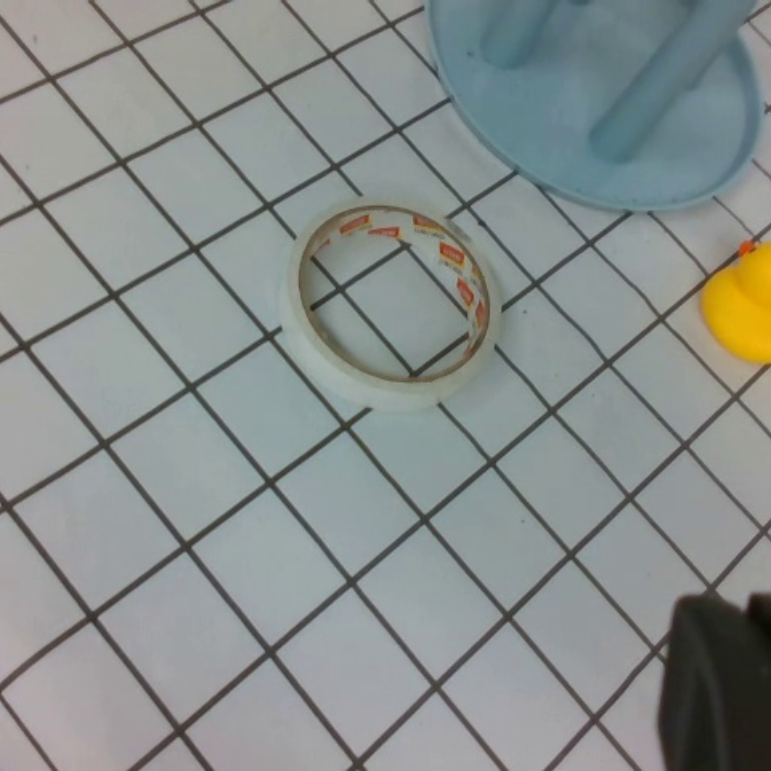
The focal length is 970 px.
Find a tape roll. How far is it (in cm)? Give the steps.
Location: (363, 217)
Edge pixels: (285, 279), (497, 332)
Span in pixels = sqrt((497 - 285)^2 + (332 - 279)^2) = 219 px
Physical span: about 9.1 cm
Depth = focal length * physical span / span in pixels = 970 * 9.1 / 219 = 40.3 cm
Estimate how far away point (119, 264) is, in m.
0.389
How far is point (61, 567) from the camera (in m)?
0.339
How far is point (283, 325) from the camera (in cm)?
39.7
